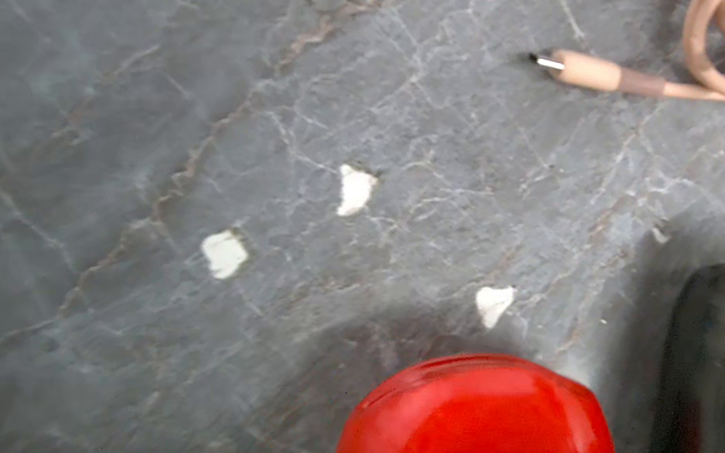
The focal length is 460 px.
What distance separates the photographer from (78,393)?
0.10m

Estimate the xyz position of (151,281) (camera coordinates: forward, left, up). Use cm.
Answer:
(10.5, 3.9, -1.0)

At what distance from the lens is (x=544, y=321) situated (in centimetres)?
10.2

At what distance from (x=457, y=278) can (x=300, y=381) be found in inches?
1.53

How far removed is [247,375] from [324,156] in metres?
0.04

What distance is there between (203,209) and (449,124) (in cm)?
5.5

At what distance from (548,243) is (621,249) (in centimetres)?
2.0

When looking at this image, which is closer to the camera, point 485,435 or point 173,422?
point 485,435

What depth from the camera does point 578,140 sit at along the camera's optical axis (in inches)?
4.20

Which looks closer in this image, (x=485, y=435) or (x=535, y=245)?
(x=485, y=435)

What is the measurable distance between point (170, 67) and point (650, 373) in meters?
0.13

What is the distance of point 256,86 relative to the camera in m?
0.11

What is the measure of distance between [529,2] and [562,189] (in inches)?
1.75

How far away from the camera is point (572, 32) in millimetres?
109

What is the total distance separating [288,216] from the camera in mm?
106

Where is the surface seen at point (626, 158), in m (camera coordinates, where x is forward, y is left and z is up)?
(0.106, -0.067, 0.017)

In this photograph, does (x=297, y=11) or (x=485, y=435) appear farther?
(x=297, y=11)

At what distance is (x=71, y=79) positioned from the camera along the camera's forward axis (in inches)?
4.32

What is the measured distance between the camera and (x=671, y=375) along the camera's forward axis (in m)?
0.09

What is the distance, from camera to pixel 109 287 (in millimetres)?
105

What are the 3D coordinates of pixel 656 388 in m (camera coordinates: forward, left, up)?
(0.100, -0.072, -0.038)
